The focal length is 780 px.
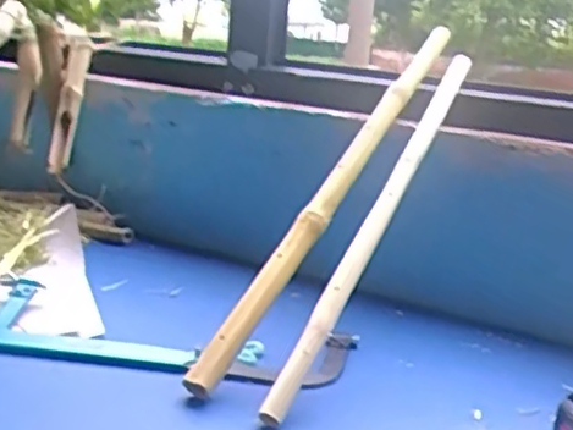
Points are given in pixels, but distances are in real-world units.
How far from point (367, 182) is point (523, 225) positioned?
0.568 ft

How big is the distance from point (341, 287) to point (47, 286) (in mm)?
307

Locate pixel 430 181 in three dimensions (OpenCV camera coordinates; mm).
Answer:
(149, -35, 815)

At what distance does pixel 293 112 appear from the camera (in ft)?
3.07

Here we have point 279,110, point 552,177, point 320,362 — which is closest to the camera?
point 320,362

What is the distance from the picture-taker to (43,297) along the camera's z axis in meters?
0.76

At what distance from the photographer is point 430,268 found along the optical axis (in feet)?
2.74

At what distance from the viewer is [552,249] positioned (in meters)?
0.81

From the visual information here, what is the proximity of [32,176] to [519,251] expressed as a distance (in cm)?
66.3

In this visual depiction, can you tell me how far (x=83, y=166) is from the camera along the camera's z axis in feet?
3.23

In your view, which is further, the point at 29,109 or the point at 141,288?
the point at 29,109

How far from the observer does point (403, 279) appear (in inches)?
32.97

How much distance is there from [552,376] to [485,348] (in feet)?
0.23

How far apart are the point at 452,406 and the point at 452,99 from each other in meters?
0.34

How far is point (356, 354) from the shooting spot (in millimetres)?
713

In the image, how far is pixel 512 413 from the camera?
2.119 ft

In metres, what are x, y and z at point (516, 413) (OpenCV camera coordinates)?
(0.187, 0.162, 0.647)

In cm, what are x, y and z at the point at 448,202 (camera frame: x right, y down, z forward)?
(16.8, -1.3, 81.9)

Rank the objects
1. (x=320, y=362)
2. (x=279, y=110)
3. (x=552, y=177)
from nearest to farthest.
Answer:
(x=320, y=362)
(x=552, y=177)
(x=279, y=110)

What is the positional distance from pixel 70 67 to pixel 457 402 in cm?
66.1

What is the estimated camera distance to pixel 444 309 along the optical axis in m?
0.84

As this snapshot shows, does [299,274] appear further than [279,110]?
No

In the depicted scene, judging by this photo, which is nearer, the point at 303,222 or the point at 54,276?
the point at 303,222
